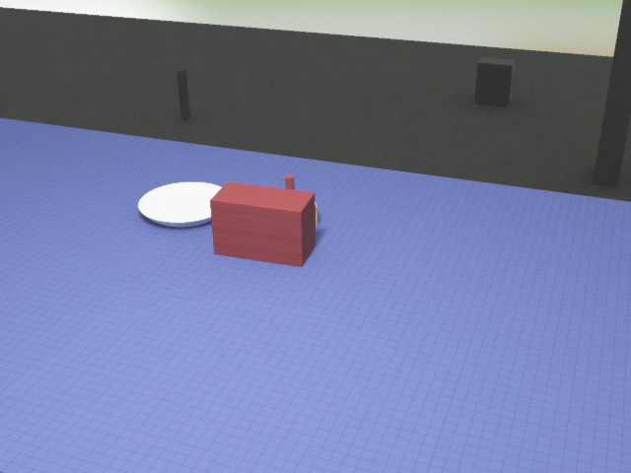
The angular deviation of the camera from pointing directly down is 62 degrees.
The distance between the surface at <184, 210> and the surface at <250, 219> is 21.2cm.
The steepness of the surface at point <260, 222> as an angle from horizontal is 90 degrees.
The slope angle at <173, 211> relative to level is 0 degrees.
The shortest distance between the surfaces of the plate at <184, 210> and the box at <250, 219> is 3.9cm.
